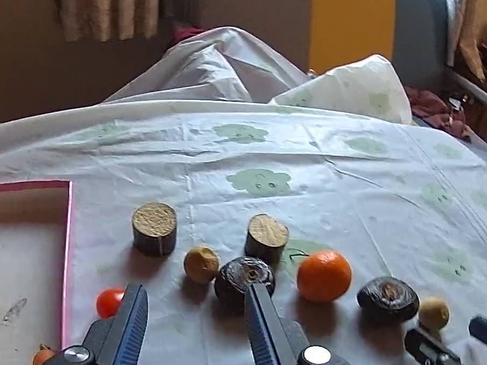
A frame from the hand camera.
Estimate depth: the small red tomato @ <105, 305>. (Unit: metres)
0.196 metres

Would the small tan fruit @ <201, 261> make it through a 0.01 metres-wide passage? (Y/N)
N

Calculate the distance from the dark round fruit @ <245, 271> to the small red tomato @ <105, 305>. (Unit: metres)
0.097 metres

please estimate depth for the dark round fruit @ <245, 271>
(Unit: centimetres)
22.4 centimetres

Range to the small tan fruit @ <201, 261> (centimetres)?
22.8 centimetres

